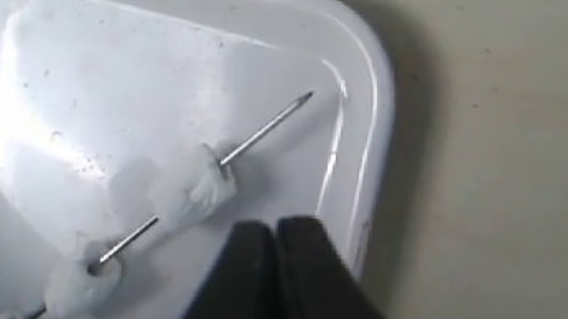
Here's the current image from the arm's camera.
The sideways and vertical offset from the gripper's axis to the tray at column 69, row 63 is 2.8 in to the left and 1.1 in down.
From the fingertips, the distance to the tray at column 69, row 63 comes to 7.3 in.
